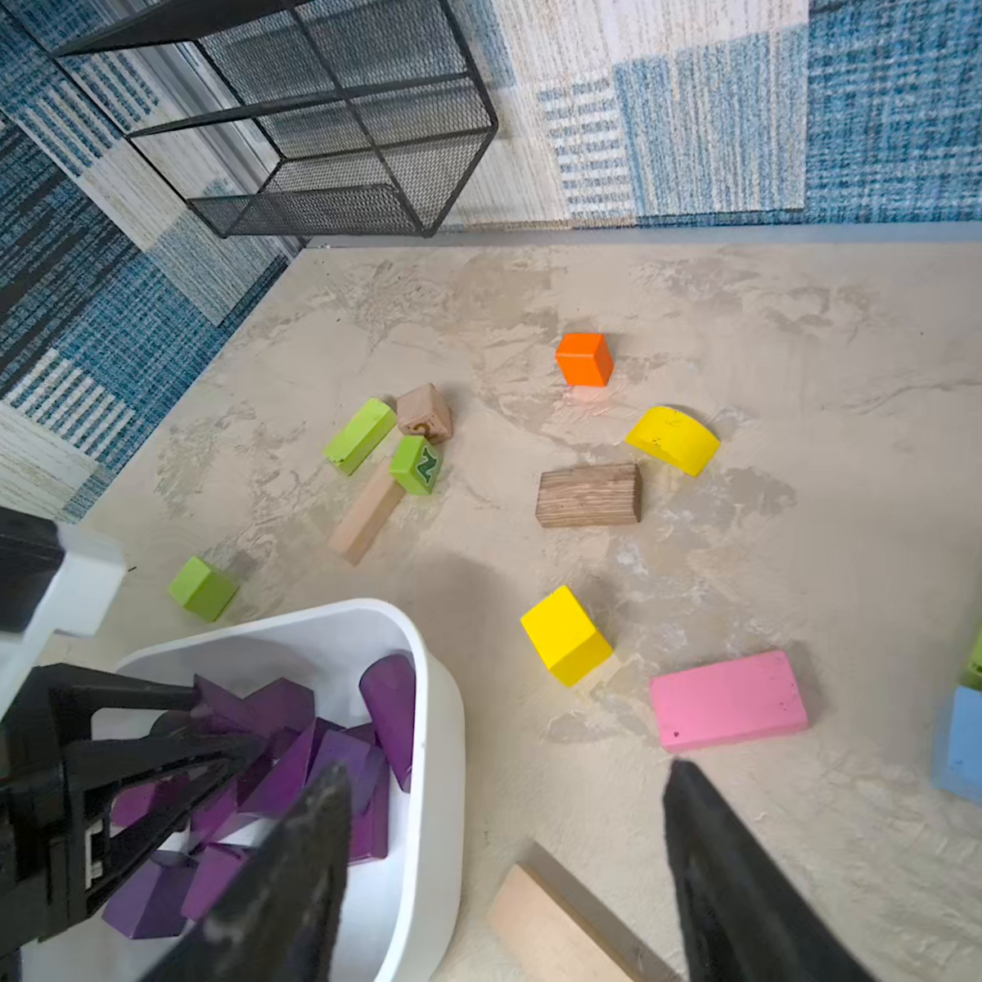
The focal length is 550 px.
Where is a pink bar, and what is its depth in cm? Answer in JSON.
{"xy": [722, 704], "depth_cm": 24.1}
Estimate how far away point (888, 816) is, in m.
0.213
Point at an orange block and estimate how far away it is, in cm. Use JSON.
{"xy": [586, 362], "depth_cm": 37.1}
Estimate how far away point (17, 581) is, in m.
0.189
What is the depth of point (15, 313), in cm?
57.6
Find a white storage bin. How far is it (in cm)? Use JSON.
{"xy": [318, 646], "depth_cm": 32.2}
